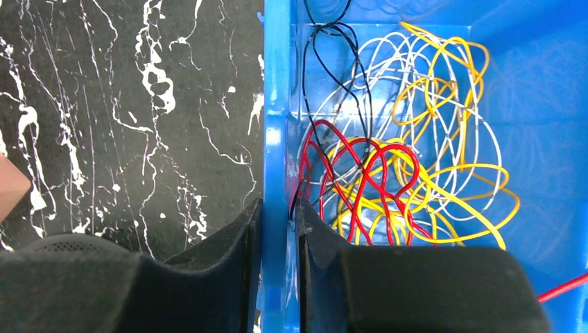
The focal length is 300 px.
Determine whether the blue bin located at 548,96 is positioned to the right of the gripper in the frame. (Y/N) Y
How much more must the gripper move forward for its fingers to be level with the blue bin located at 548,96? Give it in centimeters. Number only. 4.4
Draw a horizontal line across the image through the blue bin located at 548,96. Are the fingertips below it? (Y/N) Y
